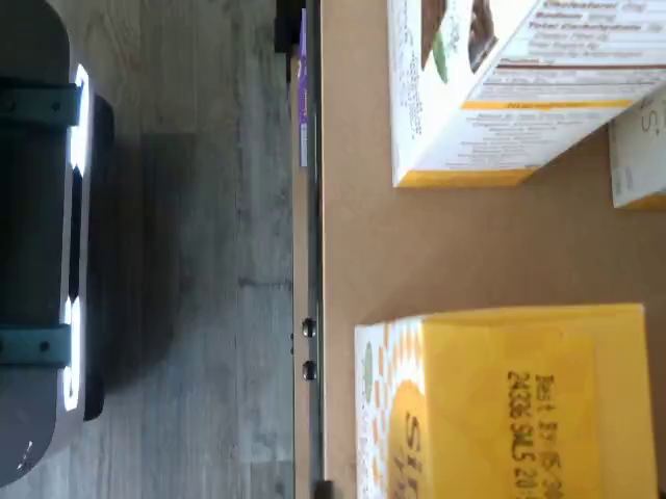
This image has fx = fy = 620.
Report the depth value at point (639, 224).
26.5 centimeters

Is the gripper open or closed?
Can't tell; its fingers aren't clearly visible

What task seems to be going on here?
Possibly handling or stocking boxed products

Determine whether point (84, 164) or point (323, 378) is closer to the camera.
point (323, 378)

Camera-to-point (126, 255) range?
96.3 centimeters

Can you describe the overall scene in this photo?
The view looks down on a tan surface holding several white and yellow product boxes. To the left, past the edge of the surface, there is a grey wood-look floor. A dark, rounded piece of equipment with shiny edges stands at the far left.

At what distance from the camera does the tan shelf board at pixel (415, 250) appear?
25.7 centimeters

